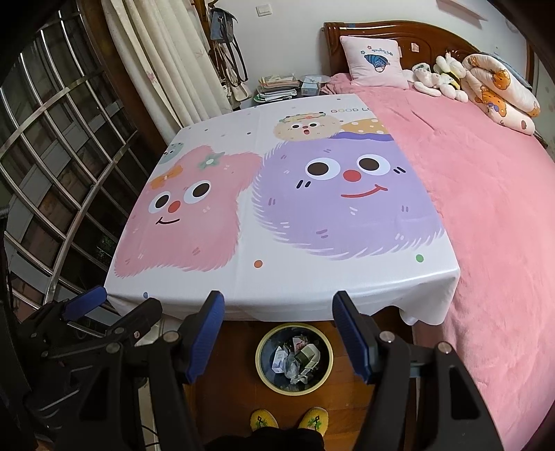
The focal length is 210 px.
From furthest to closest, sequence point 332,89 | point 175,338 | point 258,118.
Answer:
point 332,89 → point 258,118 → point 175,338

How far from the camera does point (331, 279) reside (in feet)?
0.861

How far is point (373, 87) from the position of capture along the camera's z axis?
34.17 inches

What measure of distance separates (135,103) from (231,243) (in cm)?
81.4

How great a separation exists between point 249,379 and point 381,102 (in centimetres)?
136.1

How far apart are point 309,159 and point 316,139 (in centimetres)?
8.0

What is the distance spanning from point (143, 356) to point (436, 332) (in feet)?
1.665

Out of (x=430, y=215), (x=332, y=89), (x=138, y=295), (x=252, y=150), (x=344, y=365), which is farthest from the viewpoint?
(x=332, y=89)

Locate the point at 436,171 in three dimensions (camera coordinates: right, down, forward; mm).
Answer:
(474, -202, 484)

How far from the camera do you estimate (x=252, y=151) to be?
45.8 centimetres

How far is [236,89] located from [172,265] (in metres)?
1.066

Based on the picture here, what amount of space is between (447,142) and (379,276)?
2.383 feet

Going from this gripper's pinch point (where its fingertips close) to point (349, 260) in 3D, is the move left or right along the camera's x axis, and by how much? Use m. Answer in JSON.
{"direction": "right", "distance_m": 0.093}

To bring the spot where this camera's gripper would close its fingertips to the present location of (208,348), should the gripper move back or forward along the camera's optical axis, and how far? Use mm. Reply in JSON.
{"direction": "back", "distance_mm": 41}

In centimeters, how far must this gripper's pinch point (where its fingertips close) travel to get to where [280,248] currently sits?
17.6

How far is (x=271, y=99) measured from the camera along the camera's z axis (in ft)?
3.402

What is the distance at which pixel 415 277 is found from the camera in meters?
0.235

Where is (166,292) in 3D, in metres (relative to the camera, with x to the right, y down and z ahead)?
(-0.182, 0.087, 0.304)

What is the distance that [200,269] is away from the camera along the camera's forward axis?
1.030 feet

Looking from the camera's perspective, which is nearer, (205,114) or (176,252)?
(176,252)

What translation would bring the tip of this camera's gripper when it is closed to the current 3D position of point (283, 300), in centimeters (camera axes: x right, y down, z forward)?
(0.5, 4.3, 13.8)

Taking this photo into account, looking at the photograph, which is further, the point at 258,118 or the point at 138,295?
the point at 258,118

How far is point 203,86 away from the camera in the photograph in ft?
2.390

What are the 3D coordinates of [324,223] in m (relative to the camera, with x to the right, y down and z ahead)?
(0.069, -0.022, 0.309)

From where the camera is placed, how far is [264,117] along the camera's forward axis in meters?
0.556

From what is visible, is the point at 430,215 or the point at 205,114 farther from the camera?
the point at 205,114

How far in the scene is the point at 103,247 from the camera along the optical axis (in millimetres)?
551
